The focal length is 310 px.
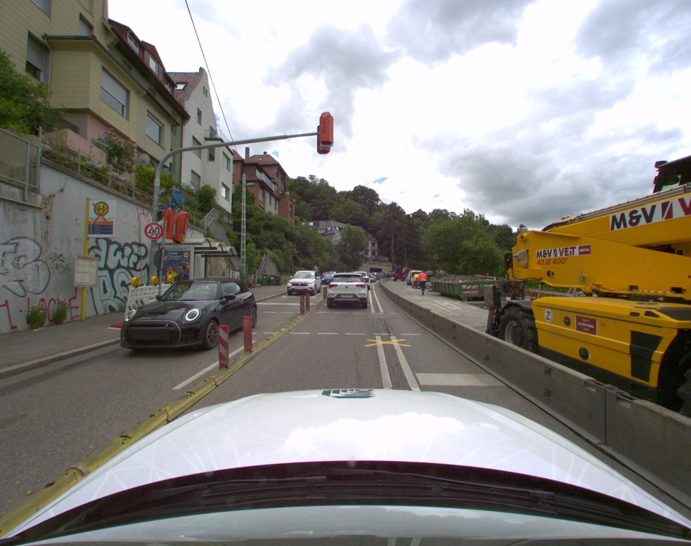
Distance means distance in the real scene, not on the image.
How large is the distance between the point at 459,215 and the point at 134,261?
37.0m

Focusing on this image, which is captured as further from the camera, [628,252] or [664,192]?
[628,252]

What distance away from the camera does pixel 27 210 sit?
7.84 m

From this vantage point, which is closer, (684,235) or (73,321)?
(684,235)

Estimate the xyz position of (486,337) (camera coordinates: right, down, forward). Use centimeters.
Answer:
(229, 103, 515)

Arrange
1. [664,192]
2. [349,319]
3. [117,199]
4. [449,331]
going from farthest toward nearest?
[117,199] → [349,319] → [449,331] → [664,192]

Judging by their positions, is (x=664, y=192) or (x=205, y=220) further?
(x=205, y=220)

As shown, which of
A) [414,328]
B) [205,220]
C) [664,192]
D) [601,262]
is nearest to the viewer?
[664,192]

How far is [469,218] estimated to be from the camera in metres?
38.8

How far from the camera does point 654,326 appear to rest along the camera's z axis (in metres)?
2.89

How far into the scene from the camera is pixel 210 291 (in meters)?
8.60

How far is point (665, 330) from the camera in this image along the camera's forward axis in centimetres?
279

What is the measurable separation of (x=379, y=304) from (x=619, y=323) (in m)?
11.8

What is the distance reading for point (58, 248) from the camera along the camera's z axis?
337 inches

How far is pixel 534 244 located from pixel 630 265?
1.89m

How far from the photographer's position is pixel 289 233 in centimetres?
4644

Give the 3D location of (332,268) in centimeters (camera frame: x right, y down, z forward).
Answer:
(-244, -78, 5982)

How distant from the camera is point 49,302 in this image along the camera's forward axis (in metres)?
8.19

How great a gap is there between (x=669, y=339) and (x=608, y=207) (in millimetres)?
2427

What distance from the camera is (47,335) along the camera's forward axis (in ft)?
23.3

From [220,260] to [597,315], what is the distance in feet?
67.5

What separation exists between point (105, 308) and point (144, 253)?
303 centimetres

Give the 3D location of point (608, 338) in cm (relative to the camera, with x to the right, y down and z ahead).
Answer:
(278, 68, 336)
